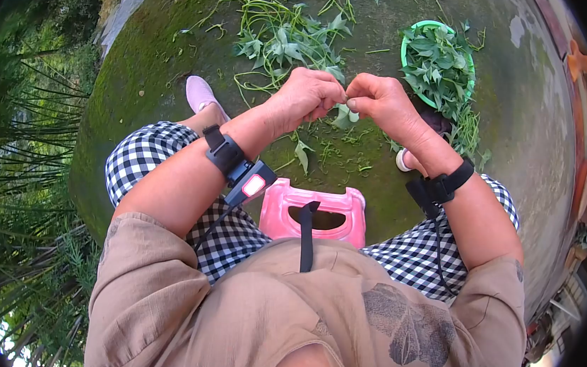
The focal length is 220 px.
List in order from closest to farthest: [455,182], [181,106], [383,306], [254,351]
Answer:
1. [254,351]
2. [383,306]
3. [455,182]
4. [181,106]

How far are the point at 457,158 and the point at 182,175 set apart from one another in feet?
1.104

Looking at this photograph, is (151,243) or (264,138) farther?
(264,138)

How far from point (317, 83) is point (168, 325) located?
313 millimetres

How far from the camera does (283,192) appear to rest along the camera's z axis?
0.681 metres

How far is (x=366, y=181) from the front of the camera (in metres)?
0.731

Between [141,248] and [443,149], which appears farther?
[443,149]

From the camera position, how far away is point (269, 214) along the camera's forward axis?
59.7 centimetres

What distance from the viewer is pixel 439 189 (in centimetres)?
24.0

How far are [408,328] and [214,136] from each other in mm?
300

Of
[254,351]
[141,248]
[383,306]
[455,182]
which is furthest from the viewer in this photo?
[455,182]

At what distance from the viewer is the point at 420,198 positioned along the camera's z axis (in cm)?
29.6

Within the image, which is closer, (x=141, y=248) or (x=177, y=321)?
(x=177, y=321)

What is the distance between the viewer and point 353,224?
580 mm

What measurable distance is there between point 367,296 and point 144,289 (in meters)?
0.228

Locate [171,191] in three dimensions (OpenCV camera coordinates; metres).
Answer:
(-0.133, 0.010, 0.212)

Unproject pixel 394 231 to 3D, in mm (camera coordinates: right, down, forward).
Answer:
(409, 192, 797)

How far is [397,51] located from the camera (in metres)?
0.553

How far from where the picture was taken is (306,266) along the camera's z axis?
282 mm

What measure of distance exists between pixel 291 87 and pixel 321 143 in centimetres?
44.4

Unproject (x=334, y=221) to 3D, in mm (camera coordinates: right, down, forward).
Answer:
(160, 145, 823)

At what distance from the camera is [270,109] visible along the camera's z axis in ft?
0.849

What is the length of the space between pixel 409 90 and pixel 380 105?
0.487m
